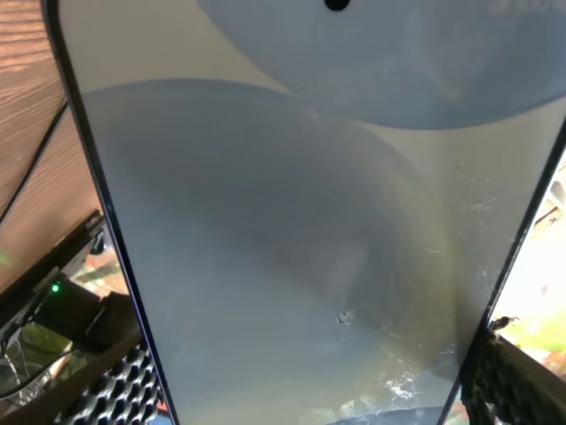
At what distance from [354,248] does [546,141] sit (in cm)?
3.6

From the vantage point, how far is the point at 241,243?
0.071m

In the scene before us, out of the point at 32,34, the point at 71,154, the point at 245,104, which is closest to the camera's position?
the point at 245,104

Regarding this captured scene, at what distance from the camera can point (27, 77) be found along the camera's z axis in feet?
0.847

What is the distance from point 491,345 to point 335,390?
37 mm

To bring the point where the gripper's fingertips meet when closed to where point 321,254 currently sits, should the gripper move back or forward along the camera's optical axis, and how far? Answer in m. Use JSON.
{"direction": "back", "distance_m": 0.023}

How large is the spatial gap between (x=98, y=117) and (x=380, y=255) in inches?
2.10

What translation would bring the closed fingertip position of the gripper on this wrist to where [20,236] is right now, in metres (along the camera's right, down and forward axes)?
(-0.272, -0.009, 0.307)

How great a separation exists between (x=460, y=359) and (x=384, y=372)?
1.7 cm

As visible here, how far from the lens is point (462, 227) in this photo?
68 mm

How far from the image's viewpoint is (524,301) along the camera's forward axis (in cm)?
106.6

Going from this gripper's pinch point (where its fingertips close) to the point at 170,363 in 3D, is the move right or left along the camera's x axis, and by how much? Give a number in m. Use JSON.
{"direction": "left", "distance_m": 0.028}

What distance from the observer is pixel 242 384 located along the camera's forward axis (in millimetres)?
91

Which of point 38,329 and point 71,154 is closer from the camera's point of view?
point 71,154

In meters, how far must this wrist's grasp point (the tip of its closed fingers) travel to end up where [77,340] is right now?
0.444

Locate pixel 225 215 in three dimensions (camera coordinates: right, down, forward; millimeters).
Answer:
(-10, 1, 69)

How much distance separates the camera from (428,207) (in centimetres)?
6.6

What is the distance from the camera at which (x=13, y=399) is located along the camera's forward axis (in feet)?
1.530

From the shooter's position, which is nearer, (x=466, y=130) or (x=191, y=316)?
(x=466, y=130)

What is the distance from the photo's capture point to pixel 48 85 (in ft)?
0.938

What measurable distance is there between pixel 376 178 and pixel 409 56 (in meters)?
0.020

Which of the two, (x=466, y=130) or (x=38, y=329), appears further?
(x=38, y=329)

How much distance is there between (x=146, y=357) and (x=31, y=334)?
0.471m

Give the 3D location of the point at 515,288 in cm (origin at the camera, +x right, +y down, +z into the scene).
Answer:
(65.7, 21.5, 104.9)

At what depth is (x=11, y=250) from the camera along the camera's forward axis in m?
0.400

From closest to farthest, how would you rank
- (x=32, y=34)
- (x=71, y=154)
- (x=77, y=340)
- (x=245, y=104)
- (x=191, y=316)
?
(x=245, y=104) < (x=191, y=316) < (x=32, y=34) < (x=71, y=154) < (x=77, y=340)

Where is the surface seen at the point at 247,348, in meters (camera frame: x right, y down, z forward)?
(-0.008, 0.030, 0.085)
